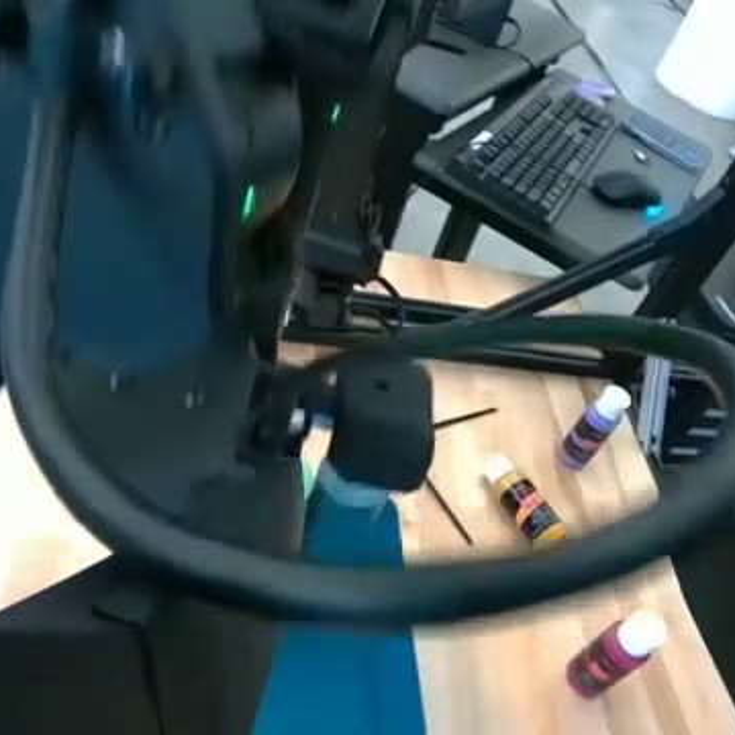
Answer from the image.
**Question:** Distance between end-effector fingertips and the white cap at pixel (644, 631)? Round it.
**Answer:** Roughly 42 centimeters.

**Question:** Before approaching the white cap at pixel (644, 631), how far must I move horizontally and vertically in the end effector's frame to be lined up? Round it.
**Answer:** 14 centimeters right, 27 centimeters down.

